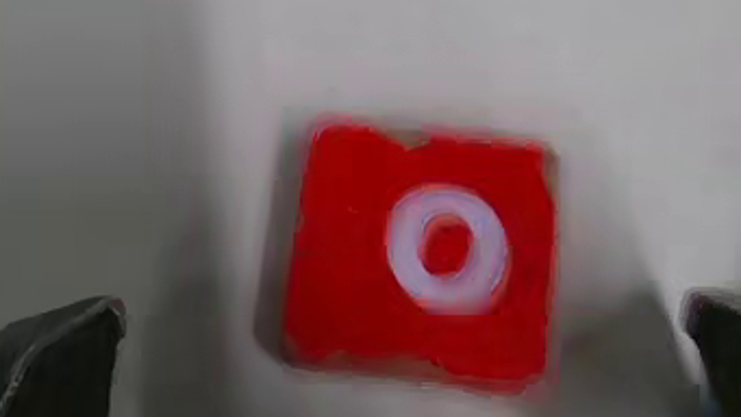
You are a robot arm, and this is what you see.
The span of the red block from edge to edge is 3.3 cm.
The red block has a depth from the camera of 10.7 cm.
